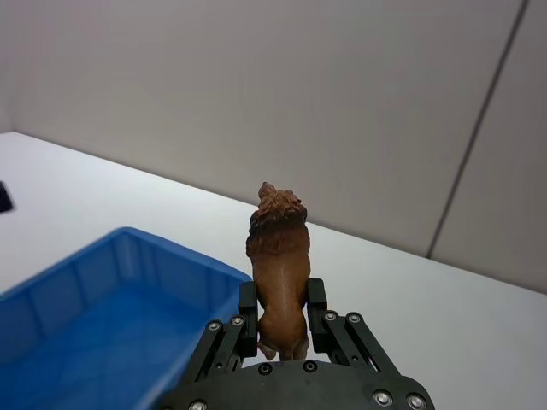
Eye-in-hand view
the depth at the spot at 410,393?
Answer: About 10 cm.
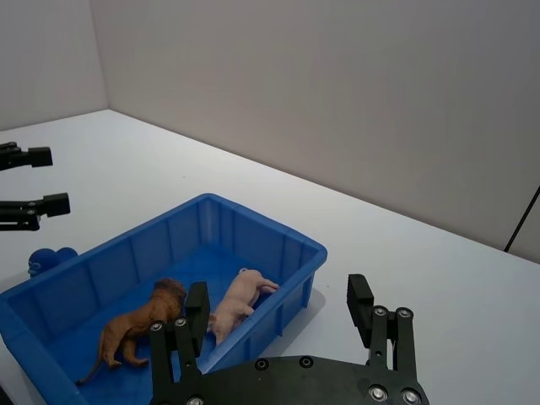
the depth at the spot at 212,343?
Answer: About 31 cm.
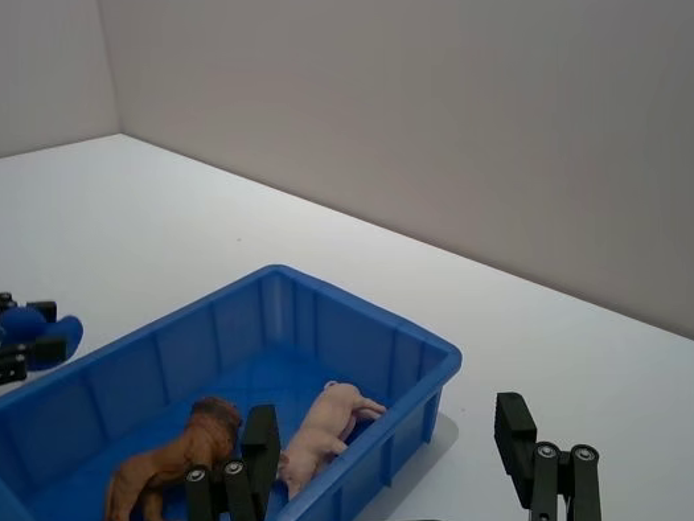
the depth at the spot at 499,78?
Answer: About 50 cm.
